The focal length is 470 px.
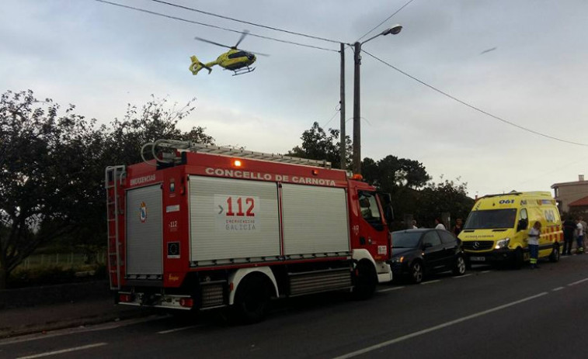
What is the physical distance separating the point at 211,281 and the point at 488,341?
4.22 meters

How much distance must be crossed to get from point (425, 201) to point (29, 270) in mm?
21565

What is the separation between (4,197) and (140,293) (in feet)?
13.3

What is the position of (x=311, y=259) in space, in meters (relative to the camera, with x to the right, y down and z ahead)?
(0.36, 1.61, 9.48)

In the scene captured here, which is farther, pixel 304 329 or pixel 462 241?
pixel 462 241

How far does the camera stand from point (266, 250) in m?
8.58

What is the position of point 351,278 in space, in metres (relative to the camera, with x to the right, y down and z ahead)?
(1.26, 2.18, 10.35)

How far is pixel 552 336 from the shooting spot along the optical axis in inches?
263

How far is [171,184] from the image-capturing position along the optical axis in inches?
307

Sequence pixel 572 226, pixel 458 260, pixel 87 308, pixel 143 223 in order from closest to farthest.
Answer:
pixel 143 223 → pixel 87 308 → pixel 458 260 → pixel 572 226

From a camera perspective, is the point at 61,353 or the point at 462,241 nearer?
the point at 61,353

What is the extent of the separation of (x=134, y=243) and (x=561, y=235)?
1812 cm

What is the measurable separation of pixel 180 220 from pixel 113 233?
209 centimetres

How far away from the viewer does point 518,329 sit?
23.4ft

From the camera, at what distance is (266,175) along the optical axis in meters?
8.86

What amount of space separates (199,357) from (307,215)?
410cm

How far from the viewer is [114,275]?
8.73 meters

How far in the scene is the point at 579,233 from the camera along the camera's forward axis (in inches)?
955

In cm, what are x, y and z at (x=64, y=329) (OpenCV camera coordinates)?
(-412, 270, 848)

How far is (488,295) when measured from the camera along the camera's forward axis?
34.7 feet

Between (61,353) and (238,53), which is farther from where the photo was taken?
(238,53)

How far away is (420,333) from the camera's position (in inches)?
275

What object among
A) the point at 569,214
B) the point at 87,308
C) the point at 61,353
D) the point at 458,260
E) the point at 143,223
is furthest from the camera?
the point at 569,214
